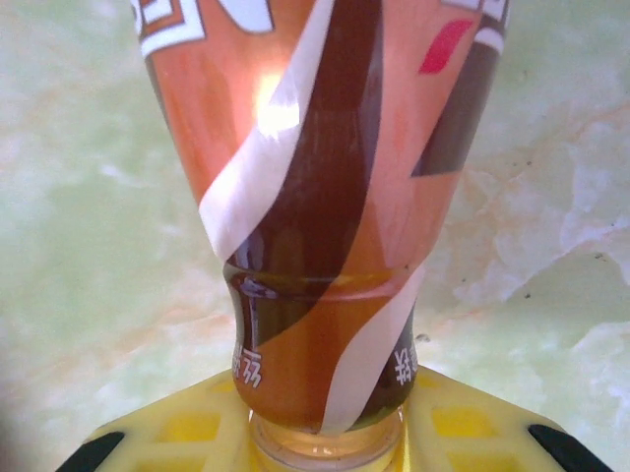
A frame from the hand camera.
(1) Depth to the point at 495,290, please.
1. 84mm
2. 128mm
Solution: 2. 128mm
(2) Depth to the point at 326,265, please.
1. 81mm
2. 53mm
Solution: 2. 53mm
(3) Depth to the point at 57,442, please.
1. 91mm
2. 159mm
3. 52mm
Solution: 2. 159mm
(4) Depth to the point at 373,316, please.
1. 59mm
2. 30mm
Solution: 1. 59mm
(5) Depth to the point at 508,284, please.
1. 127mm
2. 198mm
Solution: 1. 127mm
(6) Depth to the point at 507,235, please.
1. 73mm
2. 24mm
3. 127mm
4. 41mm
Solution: 3. 127mm
